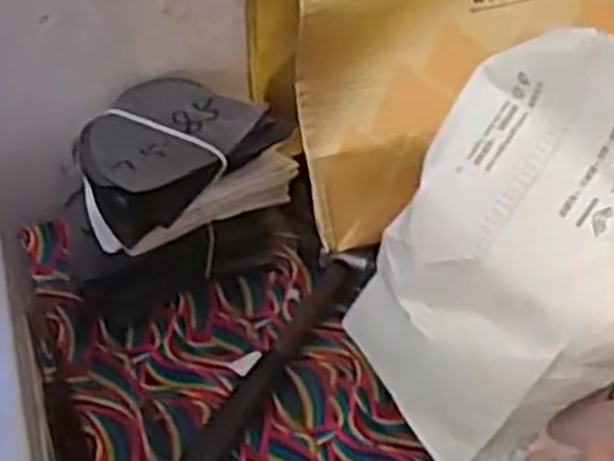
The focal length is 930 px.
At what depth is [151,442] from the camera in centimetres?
52.9

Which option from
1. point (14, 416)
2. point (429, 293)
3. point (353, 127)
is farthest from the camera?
point (353, 127)

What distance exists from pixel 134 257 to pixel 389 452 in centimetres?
20.8

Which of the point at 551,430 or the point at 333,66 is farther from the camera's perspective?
the point at 333,66

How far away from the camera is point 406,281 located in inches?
18.89

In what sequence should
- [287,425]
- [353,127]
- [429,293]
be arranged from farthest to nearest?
[353,127] > [287,425] > [429,293]

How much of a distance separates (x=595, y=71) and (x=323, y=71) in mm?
204

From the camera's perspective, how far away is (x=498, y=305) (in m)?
0.454

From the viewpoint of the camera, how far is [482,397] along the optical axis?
0.475 metres

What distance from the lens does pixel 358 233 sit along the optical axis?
0.599 meters

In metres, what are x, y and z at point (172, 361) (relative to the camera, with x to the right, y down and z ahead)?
(-0.085, 0.082, 0.580)

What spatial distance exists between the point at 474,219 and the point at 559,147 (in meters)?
0.051

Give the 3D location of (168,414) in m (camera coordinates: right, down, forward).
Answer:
(-0.082, 0.109, 0.545)

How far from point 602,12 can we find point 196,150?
0.949ft

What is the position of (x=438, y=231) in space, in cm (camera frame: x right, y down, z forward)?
(6.4, 0.1, 45.9)

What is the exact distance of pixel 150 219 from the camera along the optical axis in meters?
0.564

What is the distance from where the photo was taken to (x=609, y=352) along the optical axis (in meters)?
0.449

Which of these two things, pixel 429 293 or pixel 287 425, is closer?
pixel 429 293

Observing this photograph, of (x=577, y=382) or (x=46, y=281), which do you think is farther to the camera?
(x=46, y=281)

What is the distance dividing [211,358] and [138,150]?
0.467 feet

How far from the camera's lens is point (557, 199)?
44.7 centimetres

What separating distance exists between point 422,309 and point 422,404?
0.181 feet

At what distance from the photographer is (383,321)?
50.7 centimetres
